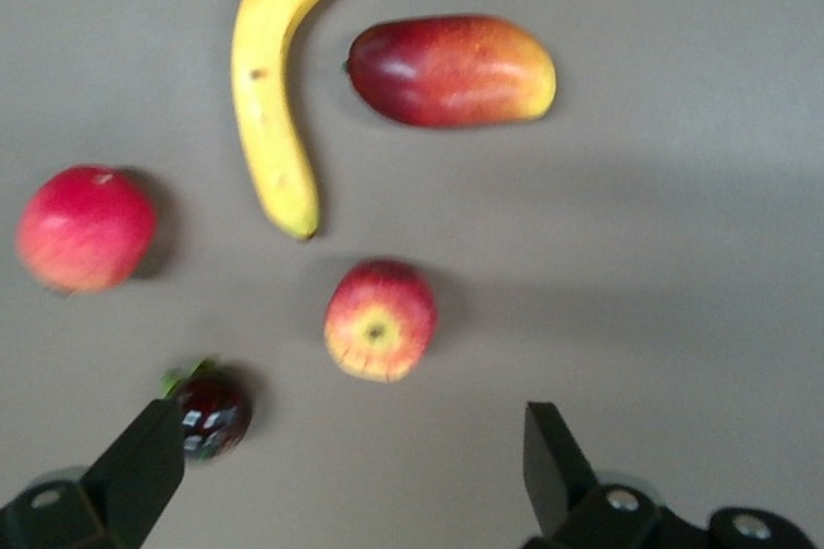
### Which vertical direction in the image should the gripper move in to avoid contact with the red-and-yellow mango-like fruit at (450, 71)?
down

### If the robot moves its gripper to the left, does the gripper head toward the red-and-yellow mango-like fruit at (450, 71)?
No

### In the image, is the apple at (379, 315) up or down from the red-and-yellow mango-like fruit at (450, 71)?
down

